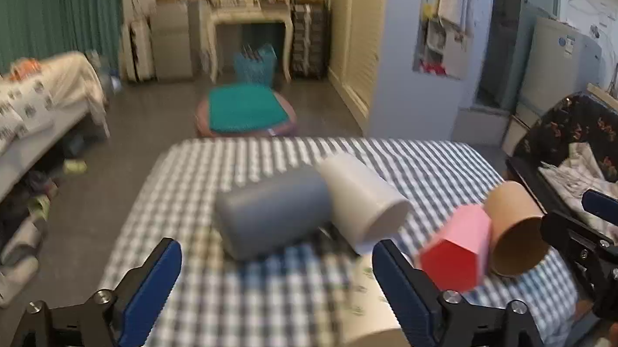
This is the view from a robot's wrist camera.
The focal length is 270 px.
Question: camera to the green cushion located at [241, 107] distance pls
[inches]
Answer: I'd estimate 26 in.

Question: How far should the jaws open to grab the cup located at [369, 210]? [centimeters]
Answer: Somewhere near 6 cm.

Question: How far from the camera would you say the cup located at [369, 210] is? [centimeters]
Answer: Depth: 23 cm.

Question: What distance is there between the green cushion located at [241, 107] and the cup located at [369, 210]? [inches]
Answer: 20 in or so.

